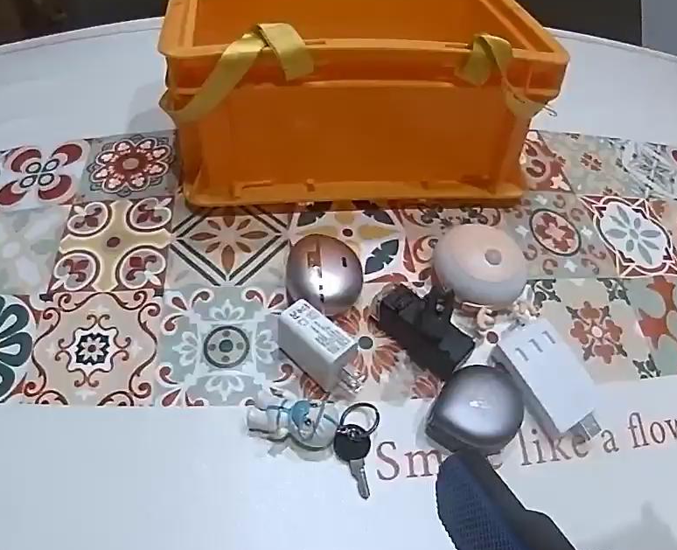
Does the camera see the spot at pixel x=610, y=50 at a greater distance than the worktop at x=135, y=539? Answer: Yes
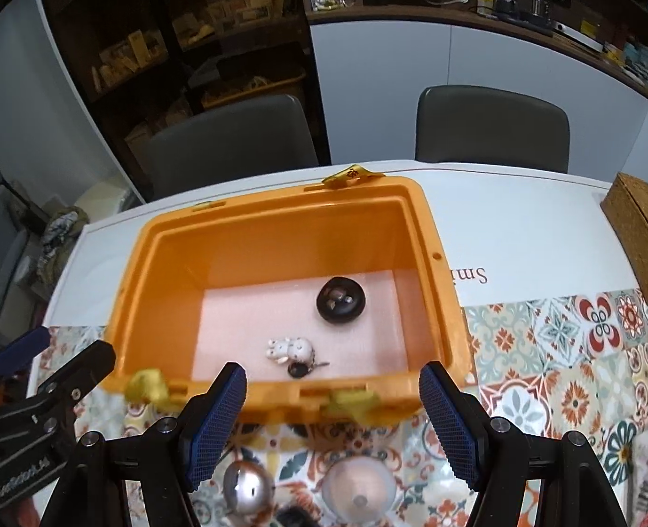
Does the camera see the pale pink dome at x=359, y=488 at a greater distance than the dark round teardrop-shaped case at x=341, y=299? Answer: No
